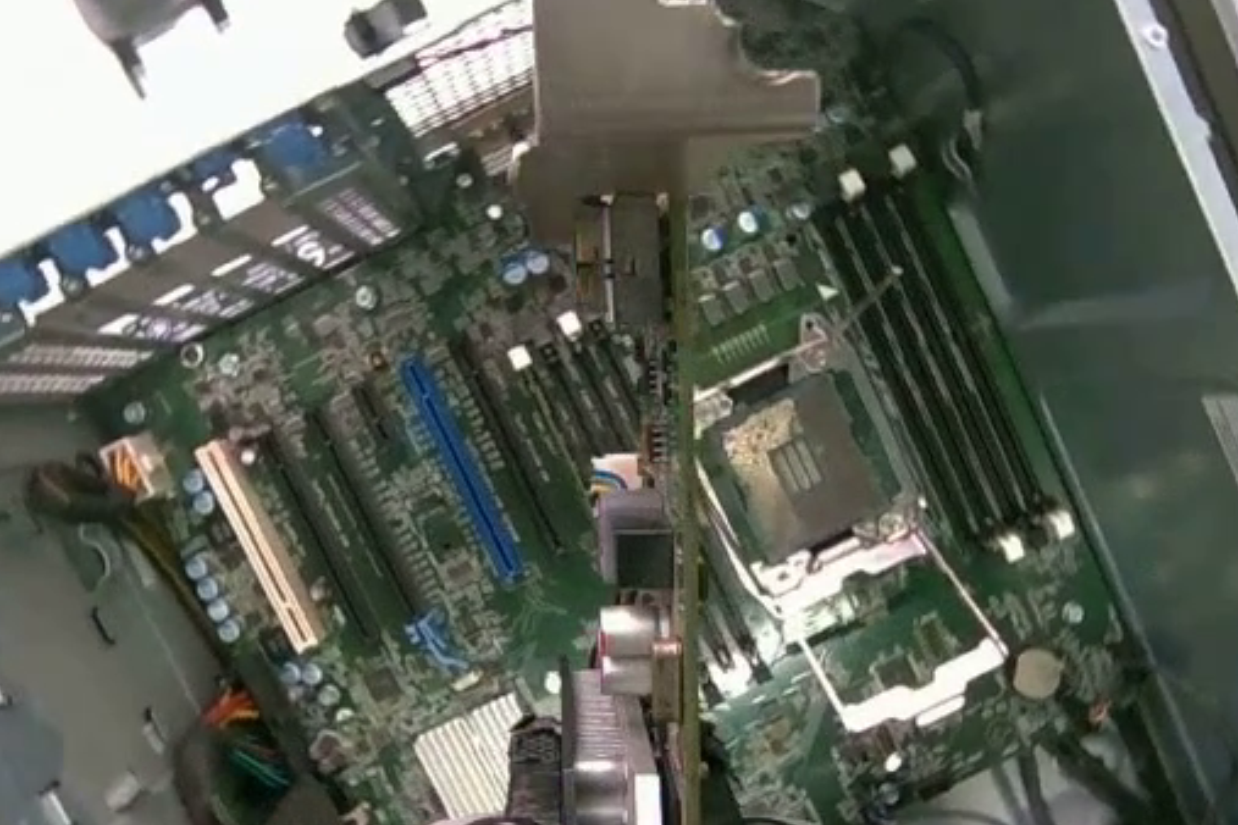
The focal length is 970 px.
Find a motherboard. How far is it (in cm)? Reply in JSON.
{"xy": [389, 457], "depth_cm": 37.0}
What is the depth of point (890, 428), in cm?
36.7
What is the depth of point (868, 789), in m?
0.380
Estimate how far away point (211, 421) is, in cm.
37.0
